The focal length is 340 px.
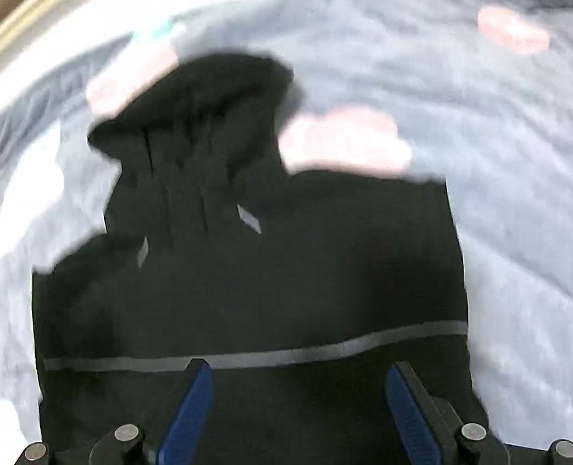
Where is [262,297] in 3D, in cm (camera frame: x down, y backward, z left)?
(5.5, -28.9, 2.1)

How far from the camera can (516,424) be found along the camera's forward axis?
195mm

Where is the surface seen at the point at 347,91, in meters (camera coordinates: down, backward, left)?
(-0.178, -0.396, -0.073)

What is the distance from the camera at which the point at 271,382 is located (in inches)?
9.94

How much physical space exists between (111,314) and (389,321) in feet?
0.908

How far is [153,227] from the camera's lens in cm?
34.9

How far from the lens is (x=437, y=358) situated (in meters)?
0.225

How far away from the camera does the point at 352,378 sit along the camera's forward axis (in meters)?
0.237

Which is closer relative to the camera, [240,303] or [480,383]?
[480,383]

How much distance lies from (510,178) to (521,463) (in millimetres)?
317

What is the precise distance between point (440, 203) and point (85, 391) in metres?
0.403

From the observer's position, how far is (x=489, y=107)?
0.337 m

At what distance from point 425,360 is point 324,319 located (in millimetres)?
87

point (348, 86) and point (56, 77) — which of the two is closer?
point (348, 86)

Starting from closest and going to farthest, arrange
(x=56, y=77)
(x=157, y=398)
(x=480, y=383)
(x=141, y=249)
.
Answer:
(x=480, y=383) < (x=157, y=398) < (x=141, y=249) < (x=56, y=77)

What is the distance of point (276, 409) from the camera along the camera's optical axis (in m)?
0.240

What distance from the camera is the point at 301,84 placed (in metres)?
0.424

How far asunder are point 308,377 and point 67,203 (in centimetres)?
43.9

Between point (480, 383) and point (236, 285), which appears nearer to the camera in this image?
point (480, 383)

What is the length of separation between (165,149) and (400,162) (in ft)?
0.912

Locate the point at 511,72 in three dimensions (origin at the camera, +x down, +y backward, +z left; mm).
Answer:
(-232, -354, -298)

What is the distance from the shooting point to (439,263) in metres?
0.262

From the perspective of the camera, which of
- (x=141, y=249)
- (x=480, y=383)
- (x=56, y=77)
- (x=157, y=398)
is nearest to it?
(x=480, y=383)
